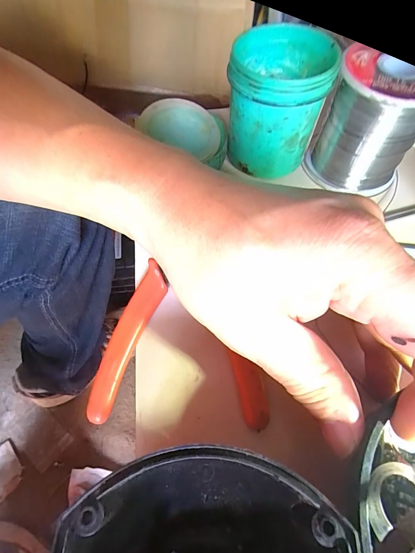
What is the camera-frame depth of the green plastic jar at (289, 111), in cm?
18.2
